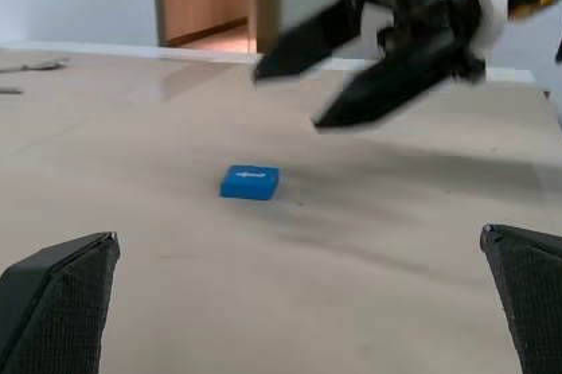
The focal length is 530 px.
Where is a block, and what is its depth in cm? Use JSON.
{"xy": [252, 183], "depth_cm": 31.5}
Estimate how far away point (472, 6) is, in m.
0.251
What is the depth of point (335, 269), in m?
0.253
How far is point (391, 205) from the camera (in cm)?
31.8
